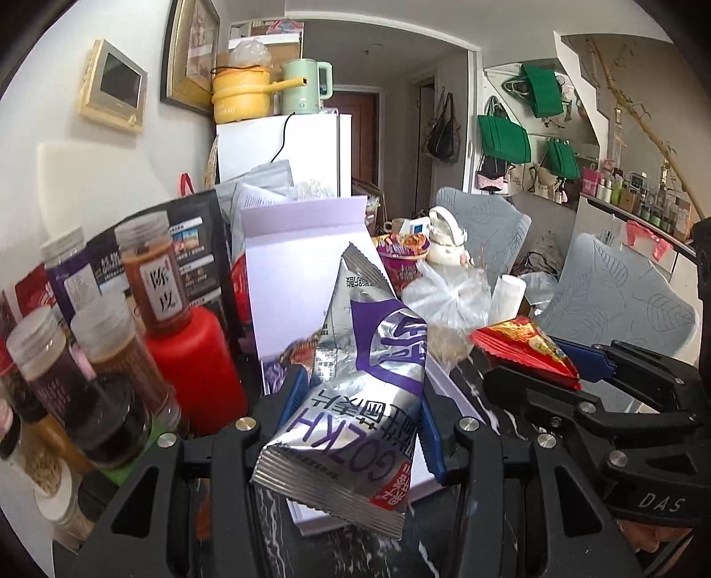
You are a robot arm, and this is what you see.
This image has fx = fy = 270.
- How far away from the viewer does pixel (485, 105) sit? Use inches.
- Approx. 57.6 in.
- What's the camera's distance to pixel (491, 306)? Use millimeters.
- Approx. 435 mm.
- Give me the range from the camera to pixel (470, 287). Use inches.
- Approx. 16.4 in.
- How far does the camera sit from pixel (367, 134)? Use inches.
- Approx. 133.5 in.
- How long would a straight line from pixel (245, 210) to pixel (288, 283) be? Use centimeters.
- Approx. 14.6 cm.
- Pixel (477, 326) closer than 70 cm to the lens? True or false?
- True.
